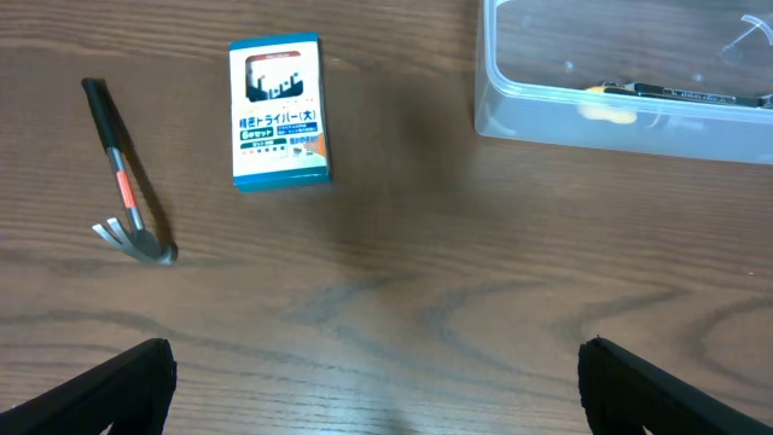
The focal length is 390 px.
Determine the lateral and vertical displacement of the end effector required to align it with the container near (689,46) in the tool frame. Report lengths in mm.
282 millimeters right, 56 millimeters up.
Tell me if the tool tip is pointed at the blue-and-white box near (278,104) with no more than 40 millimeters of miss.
No.
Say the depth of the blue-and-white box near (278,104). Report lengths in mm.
About 326 millimeters.
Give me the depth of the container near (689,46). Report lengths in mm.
About 366 millimeters.
